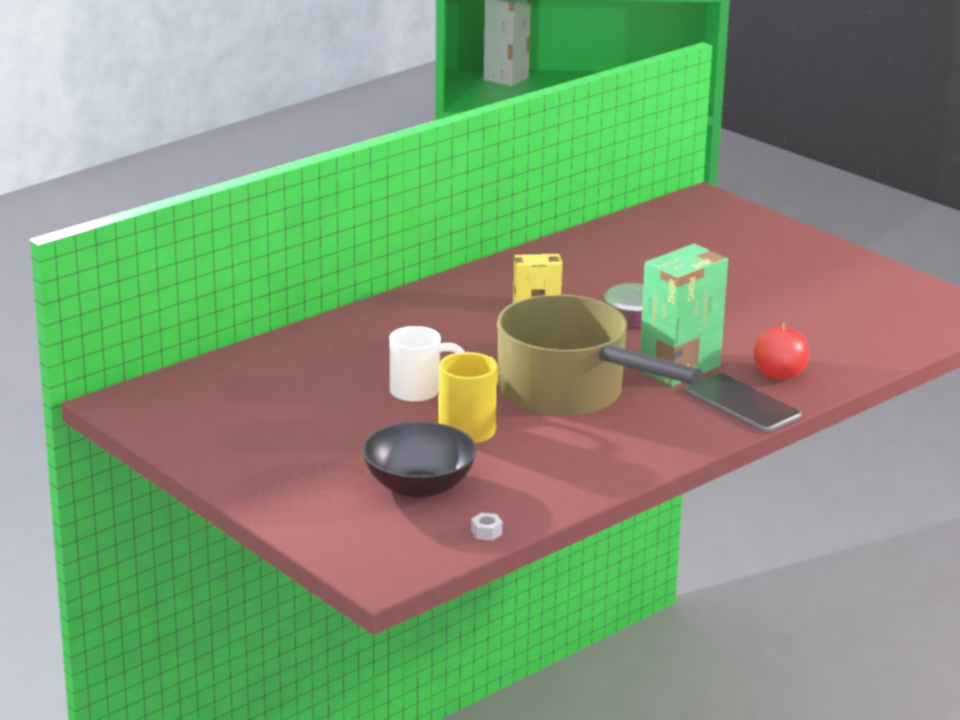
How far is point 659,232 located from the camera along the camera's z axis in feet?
11.509

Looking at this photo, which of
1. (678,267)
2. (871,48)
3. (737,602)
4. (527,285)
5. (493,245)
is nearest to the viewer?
(678,267)

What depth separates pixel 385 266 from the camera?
129.99 inches

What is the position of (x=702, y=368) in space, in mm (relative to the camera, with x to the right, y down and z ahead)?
(301, 11, 3080)

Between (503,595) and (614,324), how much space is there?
2.751ft

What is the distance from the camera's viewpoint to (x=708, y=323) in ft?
10.019

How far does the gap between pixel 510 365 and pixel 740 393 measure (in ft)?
1.018

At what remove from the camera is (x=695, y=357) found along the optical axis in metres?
3.061

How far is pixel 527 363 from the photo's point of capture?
2952 mm

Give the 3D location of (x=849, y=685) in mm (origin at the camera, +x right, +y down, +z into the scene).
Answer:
(626, 552, 3860)

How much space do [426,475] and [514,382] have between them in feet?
0.748

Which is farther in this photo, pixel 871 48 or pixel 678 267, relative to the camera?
pixel 871 48

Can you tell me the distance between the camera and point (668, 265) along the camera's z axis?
3008mm

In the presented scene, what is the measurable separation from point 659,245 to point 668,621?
0.851 metres

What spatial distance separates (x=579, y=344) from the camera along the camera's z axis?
10.176 feet

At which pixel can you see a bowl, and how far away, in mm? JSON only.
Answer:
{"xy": [419, 457], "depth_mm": 2842}

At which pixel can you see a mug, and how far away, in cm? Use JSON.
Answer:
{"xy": [416, 362], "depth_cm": 297.6}

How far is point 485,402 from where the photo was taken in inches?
113.52
